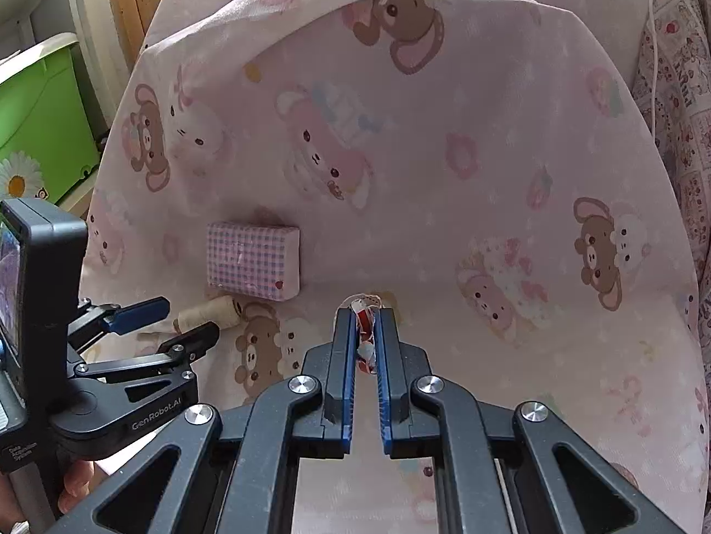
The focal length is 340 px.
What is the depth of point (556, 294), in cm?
22.1
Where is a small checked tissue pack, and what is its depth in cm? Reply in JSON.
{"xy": [253, 261], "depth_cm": 23.5}
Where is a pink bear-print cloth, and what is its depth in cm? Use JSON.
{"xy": [433, 174], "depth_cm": 19.5}
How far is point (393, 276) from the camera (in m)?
0.246
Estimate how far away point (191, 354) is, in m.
0.180
